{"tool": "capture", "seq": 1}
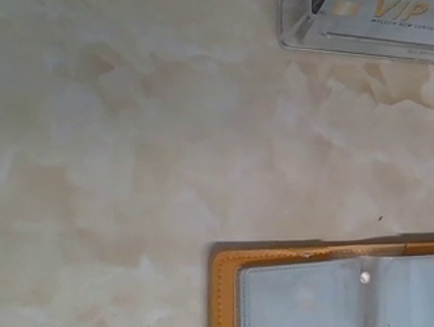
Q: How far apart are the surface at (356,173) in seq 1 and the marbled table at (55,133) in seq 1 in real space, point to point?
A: Between the surface at (356,173) in seq 1 and the marbled table at (55,133) in seq 1, the distance is 14.0cm.
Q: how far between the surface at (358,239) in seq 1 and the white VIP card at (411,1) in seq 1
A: The surface at (358,239) in seq 1 and the white VIP card at (411,1) in seq 1 are 11.4cm apart.
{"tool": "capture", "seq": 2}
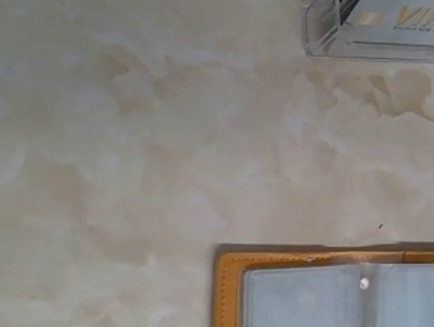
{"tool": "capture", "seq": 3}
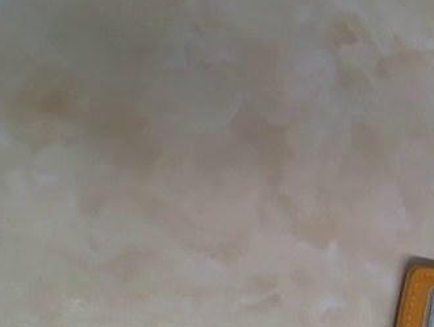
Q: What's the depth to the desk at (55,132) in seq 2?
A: The desk at (55,132) in seq 2 sits 22.0cm from the camera.
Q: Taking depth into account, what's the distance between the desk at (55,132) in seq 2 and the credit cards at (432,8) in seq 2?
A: Measured in 3D, the distance from the desk at (55,132) in seq 2 to the credit cards at (432,8) in seq 2 is 17.5cm.
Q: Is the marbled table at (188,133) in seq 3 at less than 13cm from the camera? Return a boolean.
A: false
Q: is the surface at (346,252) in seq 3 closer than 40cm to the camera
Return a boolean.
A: true
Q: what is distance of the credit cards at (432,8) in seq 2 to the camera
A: Along the camera's viewing axis, the credit cards at (432,8) in seq 2 is 23.2cm out.
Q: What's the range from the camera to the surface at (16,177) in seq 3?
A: The surface at (16,177) in seq 3 sits 18.3cm from the camera.
